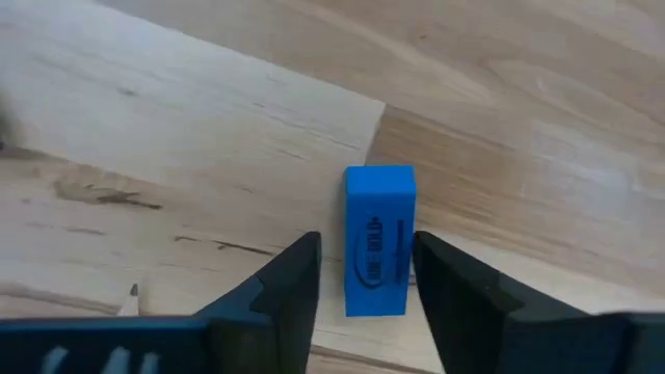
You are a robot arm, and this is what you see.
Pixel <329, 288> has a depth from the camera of 12.0 cm.
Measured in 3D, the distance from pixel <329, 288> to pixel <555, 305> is 7.3 cm.
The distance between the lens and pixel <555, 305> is 6.2 cm.
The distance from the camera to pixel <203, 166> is 10.2 cm.
